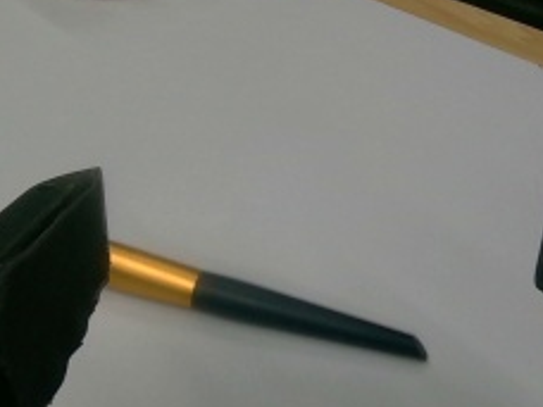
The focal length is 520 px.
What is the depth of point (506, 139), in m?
0.315
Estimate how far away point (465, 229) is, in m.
0.262
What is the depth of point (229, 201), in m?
0.273
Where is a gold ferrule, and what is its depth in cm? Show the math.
Position in the image: (153, 277)
Edge pixels: (143, 295), (156, 257)
Size in the image = √((156 - 143)² + (295 - 257)²) = 40 px
True size ≈ 1.7 cm
Distance = focal length × true size / size in the image = 520 × 1.7 / 40 = 22.1 cm
